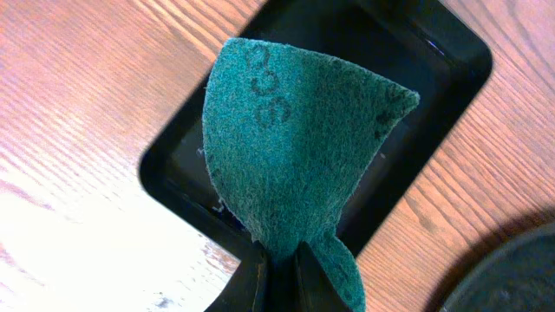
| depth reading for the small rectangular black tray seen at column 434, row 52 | 27.0cm |
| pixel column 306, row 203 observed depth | 8.5cm |
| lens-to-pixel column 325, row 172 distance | 8.7cm |
